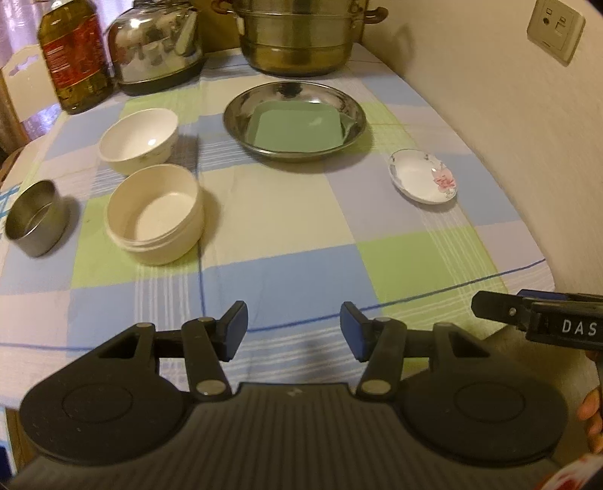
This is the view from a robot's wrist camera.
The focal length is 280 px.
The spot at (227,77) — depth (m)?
about 0.528 meters
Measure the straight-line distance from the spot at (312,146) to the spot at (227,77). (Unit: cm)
about 31.2 centimeters
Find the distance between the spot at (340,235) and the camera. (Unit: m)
about 0.313 meters
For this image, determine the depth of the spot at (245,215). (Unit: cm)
about 32.5 centimeters
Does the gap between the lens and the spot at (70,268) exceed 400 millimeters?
no
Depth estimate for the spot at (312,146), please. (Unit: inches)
about 15.3 inches
